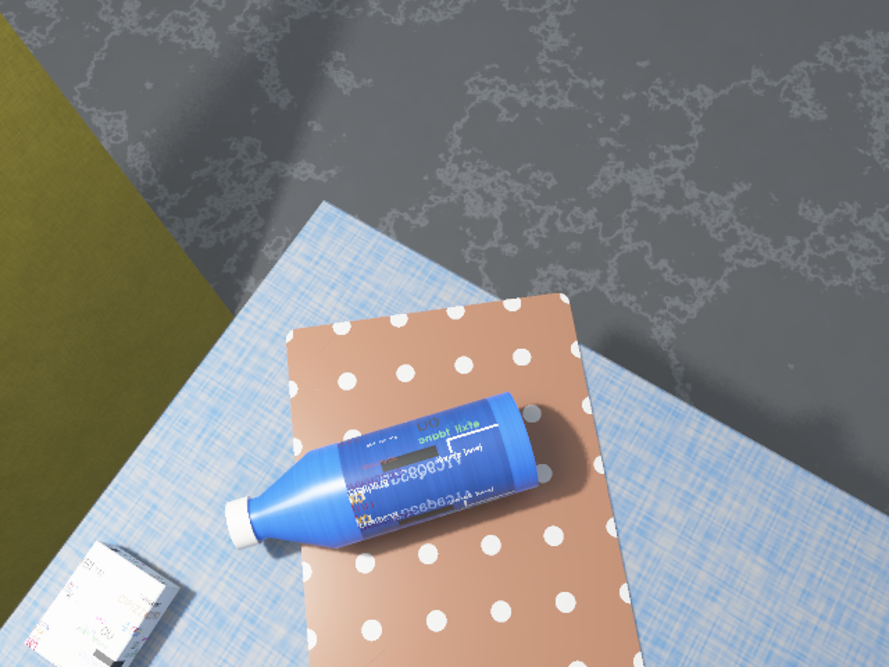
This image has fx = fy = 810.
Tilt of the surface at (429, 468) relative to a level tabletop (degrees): 13
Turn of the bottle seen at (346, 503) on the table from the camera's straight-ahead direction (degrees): 78
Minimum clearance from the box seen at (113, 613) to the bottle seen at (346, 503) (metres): 0.049
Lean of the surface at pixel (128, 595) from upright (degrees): 90
